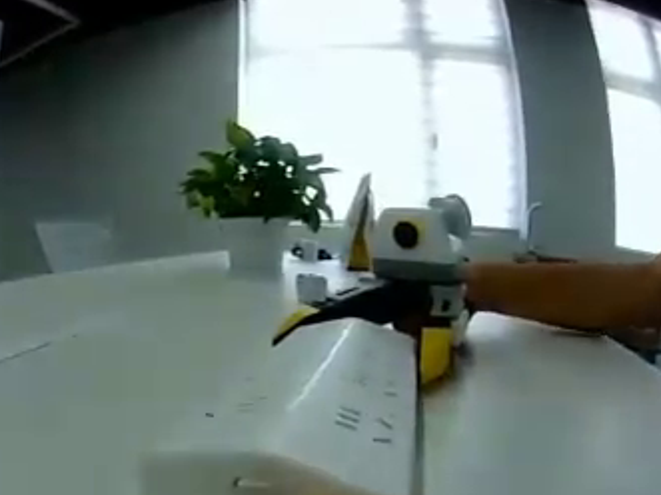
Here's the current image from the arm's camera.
The camera sees the point at (350, 44) at a depth of 2.6 metres.
The distance between the lens and the point at (300, 94) is 2.6 metres.
The camera is separated from the point at (142, 172) by 2.6 metres.
Between the point at (426, 430) and the point at (466, 84), the one more in the foreground is the point at (426, 430).
Of the point at (438, 70) and the point at (88, 430), the one sitting further away is the point at (438, 70).
From the point at (466, 84) to the point at (88, 430) it is 2.7 metres.
A straight line from the point at (300, 94) to the point at (350, 44) would be 0.5 metres long.
